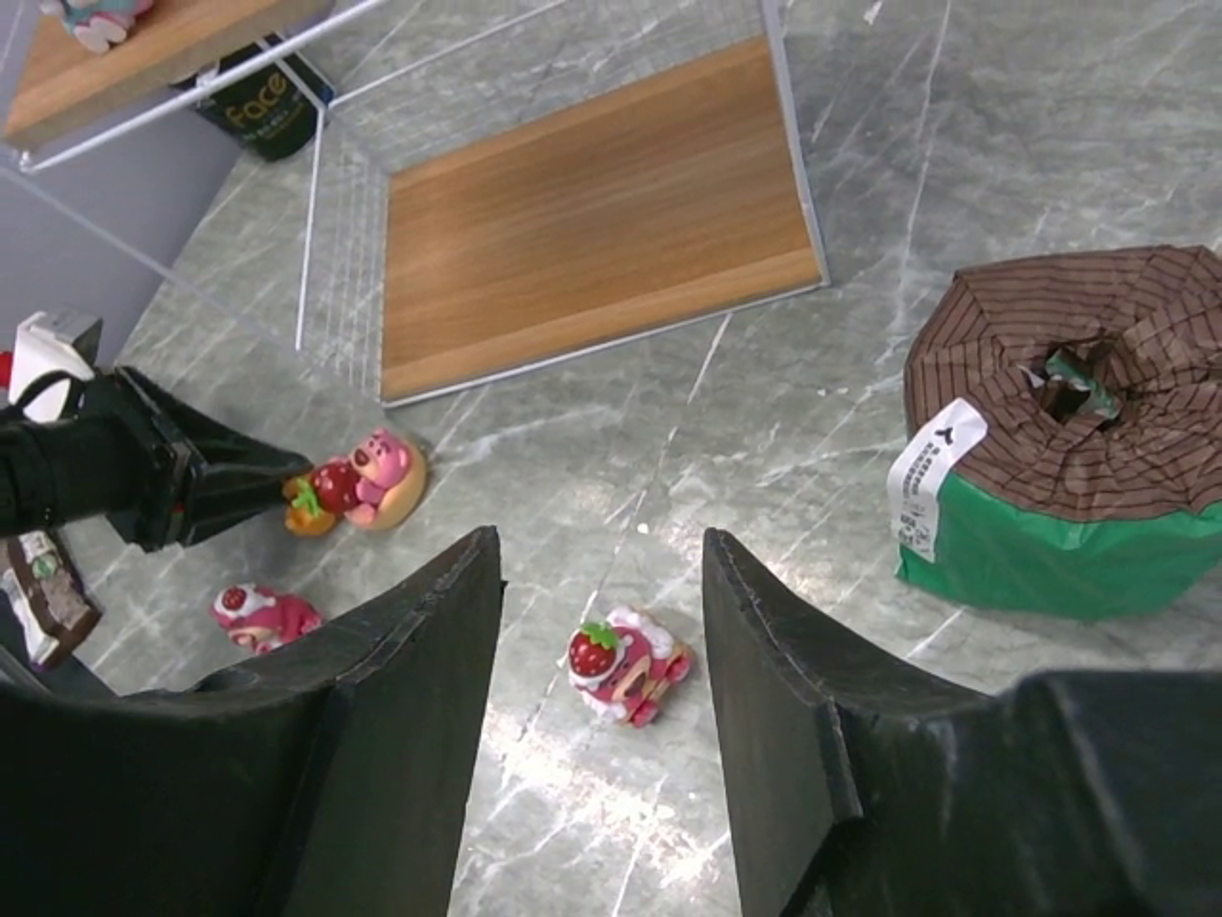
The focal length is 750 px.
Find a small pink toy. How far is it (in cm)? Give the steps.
Pixel: (625, 660)
Opposite edges: (589, 705), (657, 623)
Apparent span = sqrt((657 - 589)^2 + (705 - 623)^2) = 107 px
Physical span ≈ 5.0 cm
Depth = focal length * physical span / apparent span = 750 * 5.0 / 107 = 35.0 cm
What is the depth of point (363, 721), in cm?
7.5
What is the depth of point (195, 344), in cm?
60.5
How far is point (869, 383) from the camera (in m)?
0.395
